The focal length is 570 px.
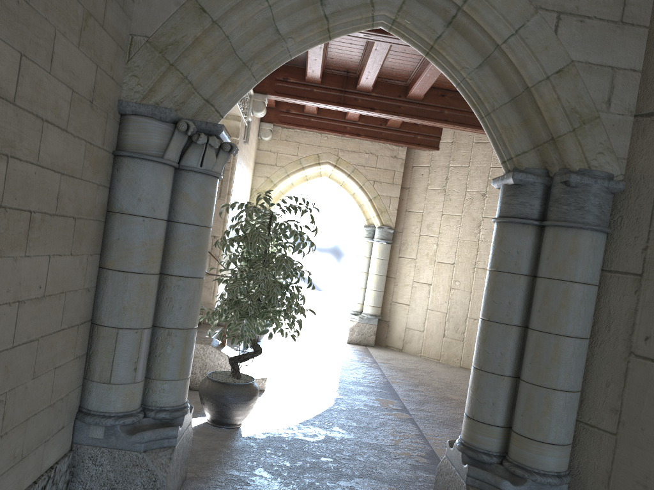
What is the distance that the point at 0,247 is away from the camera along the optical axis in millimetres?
1537

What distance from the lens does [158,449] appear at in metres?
2.39

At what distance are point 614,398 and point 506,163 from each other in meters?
1.13

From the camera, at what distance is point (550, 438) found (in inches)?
94.7

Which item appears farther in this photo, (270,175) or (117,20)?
(270,175)

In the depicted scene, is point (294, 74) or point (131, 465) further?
point (294, 74)

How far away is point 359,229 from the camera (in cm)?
1005

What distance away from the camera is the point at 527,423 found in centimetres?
245

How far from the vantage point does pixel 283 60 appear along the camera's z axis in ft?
8.34

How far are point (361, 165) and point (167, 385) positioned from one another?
241 inches

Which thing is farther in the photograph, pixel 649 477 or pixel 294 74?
pixel 294 74

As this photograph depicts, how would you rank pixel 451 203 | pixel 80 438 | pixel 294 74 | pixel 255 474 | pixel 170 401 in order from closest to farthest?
pixel 80 438 < pixel 170 401 < pixel 255 474 < pixel 294 74 < pixel 451 203

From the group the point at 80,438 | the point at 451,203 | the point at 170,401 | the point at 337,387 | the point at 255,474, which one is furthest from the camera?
the point at 451,203

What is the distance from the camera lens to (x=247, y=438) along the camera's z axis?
11.9 ft

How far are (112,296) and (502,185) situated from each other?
1803 millimetres

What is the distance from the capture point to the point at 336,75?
647 cm

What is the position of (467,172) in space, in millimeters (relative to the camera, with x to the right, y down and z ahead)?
(1915, -1351, 7730)

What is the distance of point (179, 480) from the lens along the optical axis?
2673 millimetres

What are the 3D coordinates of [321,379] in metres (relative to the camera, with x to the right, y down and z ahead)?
(-0.05, 1.08, 5.64)

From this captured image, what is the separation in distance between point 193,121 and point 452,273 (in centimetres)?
584

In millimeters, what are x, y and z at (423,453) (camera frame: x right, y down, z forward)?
(658, 1242, 3845)

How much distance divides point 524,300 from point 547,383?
375mm

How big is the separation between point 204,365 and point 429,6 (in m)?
3.16
